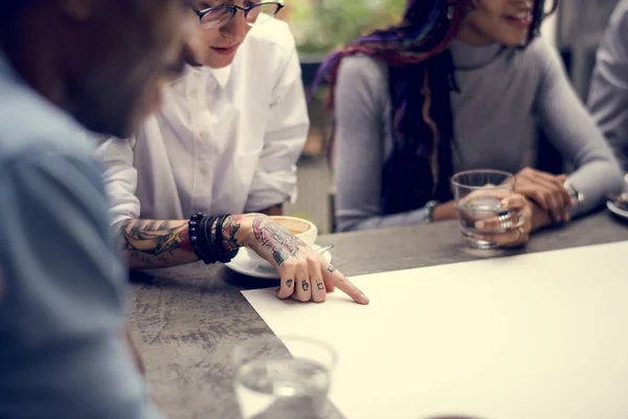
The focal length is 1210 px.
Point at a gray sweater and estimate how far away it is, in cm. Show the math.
Position in the image: (476, 127)
Edges: (336, 141), (587, 114)
Span in pixels = √((587 - 336)² + (141 - 114)²) = 252 px
Physical span ≈ 43.1 cm
Depth = focal length × physical span / span in pixels = 1210 × 43.1 / 252 = 206.9 cm
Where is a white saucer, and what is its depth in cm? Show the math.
Position in the image: (259, 270)
Edges: (229, 268), (331, 258)
Span in pixels = √((331 - 229)² + (268 - 258)²) = 102 px
Physical span ≈ 13.3 cm
Depth = focal length × physical span / span in pixels = 1210 × 13.3 / 102 = 157.8 cm
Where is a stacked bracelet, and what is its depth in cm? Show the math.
Position in the image: (208, 238)
Edges: (196, 214), (221, 262)
Span in pixels = √((221 - 196)² + (262 - 214)²) = 54 px
Physical span ≈ 7.1 cm
Depth = focal length × physical span / span in pixels = 1210 × 7.1 / 54 = 159.1 cm
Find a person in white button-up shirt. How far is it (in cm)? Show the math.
Position in the image: (217, 137)
Edges: (114, 221), (298, 68)
Span in pixels = √((298 - 114)² + (221 - 68)²) = 239 px
Physical span ≈ 36.7 cm
Depth = focal length × physical span / span in pixels = 1210 × 36.7 / 239 = 185.8 cm
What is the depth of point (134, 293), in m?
1.531
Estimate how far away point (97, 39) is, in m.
1.016
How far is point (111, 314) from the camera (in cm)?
101.1
